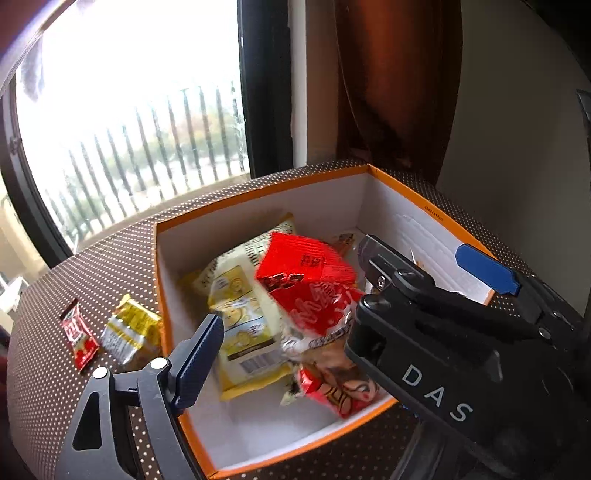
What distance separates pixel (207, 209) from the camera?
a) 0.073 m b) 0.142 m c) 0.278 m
c
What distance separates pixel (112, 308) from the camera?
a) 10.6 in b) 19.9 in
a
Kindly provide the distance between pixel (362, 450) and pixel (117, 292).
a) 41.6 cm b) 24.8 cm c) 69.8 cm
a
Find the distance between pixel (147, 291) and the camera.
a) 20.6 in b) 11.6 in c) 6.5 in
b
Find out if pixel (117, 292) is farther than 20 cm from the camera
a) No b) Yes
b
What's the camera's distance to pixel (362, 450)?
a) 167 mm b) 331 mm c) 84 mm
a
